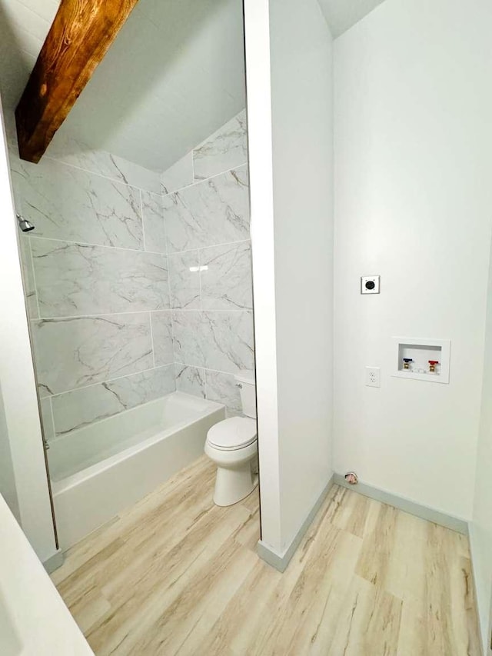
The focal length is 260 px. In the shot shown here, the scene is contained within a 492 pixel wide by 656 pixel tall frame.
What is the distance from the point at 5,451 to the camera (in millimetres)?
1149

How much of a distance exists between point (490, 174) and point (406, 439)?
137cm

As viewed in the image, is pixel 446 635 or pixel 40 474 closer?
pixel 446 635

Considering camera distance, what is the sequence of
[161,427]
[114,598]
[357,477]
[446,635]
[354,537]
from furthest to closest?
[161,427]
[357,477]
[354,537]
[114,598]
[446,635]

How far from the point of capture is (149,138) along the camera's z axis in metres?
2.03

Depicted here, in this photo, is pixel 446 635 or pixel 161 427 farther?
pixel 161 427

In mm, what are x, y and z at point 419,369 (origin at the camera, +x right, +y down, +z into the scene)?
(955, 229, 1447)

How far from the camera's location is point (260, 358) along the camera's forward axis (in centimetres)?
115

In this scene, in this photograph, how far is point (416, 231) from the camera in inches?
53.4

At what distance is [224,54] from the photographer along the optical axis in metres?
1.53

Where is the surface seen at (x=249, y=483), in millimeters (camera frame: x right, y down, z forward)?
(23, 1019, 1724)

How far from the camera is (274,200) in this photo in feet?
3.44

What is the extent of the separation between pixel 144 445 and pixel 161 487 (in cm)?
33

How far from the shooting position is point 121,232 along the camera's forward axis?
7.18ft

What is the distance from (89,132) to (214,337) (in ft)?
5.77

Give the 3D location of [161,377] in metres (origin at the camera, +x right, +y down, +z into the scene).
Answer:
(-0.82, 0.48, 2.55)

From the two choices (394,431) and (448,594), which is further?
(394,431)

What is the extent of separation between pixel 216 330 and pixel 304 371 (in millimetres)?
1138

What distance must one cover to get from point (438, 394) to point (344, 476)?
801 millimetres

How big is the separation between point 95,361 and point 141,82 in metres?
1.91

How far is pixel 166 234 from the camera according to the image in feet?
8.24

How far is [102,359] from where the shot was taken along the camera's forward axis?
2111 mm

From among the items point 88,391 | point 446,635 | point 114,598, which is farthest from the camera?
point 88,391
